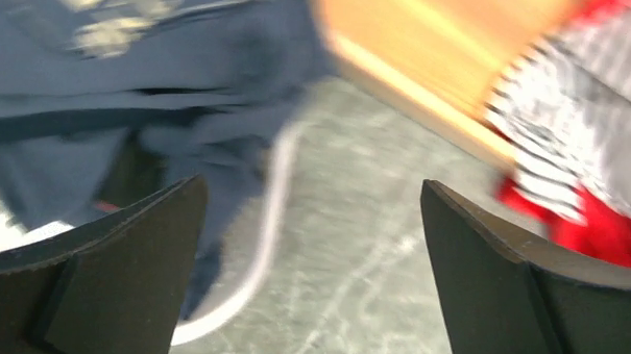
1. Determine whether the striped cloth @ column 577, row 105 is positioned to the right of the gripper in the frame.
yes
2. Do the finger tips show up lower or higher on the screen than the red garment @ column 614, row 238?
higher
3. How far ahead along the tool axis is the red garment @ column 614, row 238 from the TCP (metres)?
0.117
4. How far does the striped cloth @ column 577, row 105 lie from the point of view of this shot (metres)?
0.422
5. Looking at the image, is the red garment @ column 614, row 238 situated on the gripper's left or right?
right
